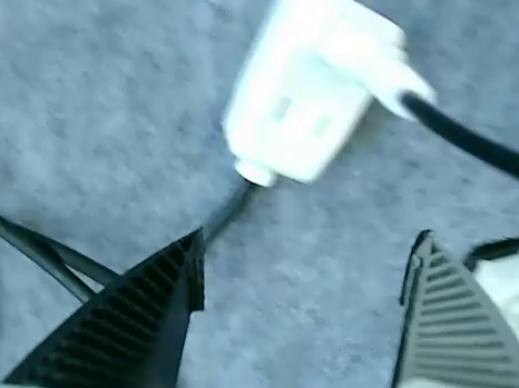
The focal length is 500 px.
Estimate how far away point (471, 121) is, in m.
0.16
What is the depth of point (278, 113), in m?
0.14
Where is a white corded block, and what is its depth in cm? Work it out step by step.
Position in the image: (325, 52)
Edge pixels: (290, 177), (373, 12)
Size in the image = sqrt((373 - 290)^2 + (177 - 12)^2) = 185 px
Actual size ≈ 4.9 cm
Distance from the camera = focal length * actual size / size in the image = 500 * 4.9 / 185 = 13.2 cm
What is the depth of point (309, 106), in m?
0.13
